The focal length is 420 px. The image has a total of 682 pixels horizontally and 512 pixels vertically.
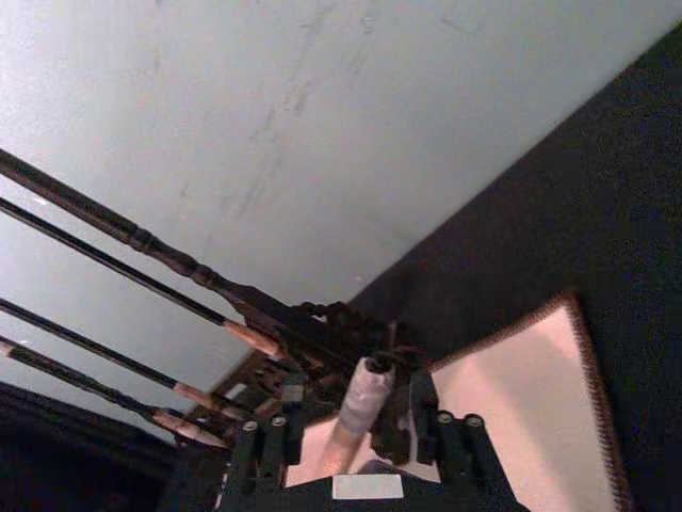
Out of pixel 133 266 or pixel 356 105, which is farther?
pixel 133 266

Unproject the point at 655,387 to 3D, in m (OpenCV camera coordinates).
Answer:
(0.123, 0.051, 0.161)

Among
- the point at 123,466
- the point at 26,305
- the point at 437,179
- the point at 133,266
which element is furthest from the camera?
the point at 123,466

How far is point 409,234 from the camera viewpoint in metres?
0.41

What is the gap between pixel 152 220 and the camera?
0.47 metres

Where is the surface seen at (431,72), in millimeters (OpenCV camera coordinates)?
(67, -134, 302)

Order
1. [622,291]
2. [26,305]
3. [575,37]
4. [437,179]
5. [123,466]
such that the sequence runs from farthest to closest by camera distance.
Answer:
[123,466] > [26,305] > [437,179] > [575,37] > [622,291]

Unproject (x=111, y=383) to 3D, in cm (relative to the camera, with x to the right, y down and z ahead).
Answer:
(-45.9, 25.7, 84.2)

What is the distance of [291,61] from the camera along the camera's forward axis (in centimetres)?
31.6

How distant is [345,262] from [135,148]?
0.24 metres

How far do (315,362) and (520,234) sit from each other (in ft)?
0.53

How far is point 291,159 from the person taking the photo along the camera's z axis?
37.9 cm

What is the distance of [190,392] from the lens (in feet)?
1.14

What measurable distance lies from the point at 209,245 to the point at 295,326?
0.26 meters

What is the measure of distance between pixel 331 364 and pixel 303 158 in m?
0.19

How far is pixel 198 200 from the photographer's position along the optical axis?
0.44 metres

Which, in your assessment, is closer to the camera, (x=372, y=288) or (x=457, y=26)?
(x=457, y=26)

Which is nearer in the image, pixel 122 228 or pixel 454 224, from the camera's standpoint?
pixel 122 228

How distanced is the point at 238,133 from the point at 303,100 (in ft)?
0.23

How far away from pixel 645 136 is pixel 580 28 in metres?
0.09

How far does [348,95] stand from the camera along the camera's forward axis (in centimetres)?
32.7

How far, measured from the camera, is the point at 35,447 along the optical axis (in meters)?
0.91

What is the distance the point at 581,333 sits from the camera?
194 millimetres
